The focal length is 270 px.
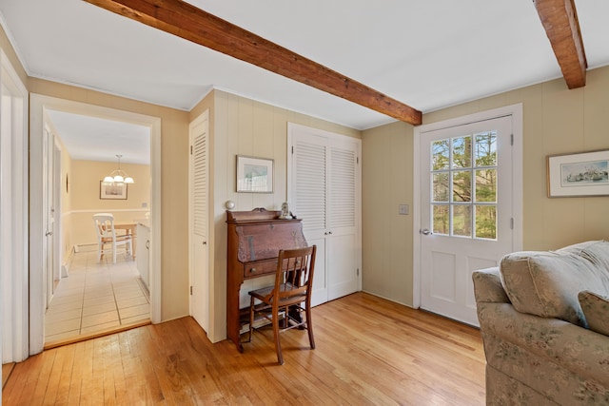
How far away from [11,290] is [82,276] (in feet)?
8.84

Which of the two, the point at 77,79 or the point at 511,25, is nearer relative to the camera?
the point at 511,25

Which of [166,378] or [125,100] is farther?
[125,100]

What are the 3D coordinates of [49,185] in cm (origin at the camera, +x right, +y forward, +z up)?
(-304, 323, 20)

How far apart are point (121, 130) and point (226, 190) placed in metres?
2.65

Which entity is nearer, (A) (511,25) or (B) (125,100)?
(A) (511,25)

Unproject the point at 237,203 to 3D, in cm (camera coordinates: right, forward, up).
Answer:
(-63, 253, 0)

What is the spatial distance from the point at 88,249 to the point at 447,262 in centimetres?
759

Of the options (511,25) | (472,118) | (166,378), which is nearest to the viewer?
(511,25)

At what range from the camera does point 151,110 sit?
272 centimetres

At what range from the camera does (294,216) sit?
284cm

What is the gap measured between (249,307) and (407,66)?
2465 mm

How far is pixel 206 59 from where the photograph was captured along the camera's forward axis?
1941mm

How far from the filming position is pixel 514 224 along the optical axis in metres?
2.43

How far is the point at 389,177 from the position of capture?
11.1 feet

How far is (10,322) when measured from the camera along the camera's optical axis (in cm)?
202

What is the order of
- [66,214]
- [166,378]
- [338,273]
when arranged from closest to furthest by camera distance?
[166,378] → [338,273] → [66,214]

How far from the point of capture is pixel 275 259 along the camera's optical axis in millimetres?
2396

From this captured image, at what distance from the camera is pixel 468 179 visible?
108 inches

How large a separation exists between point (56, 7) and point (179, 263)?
222cm

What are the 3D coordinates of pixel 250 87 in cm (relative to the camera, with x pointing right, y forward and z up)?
(-48, 240, 103)

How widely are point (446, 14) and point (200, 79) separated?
1815mm

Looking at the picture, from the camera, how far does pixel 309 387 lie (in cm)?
182
